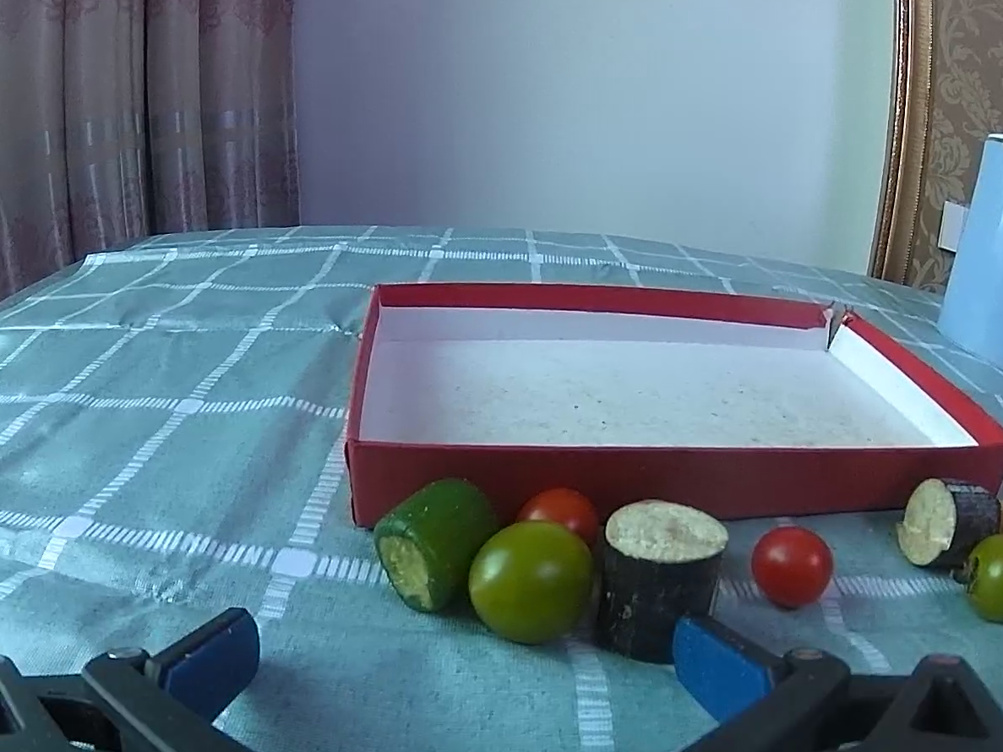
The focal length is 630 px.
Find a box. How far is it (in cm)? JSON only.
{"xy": [731, 406], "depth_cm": 31.2}
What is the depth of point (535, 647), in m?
0.166
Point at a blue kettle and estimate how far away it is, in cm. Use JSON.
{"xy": [994, 311], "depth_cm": 43.9}
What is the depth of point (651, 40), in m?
0.952
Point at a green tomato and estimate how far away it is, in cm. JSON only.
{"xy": [529, 582], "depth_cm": 15.8}
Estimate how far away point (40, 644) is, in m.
0.148
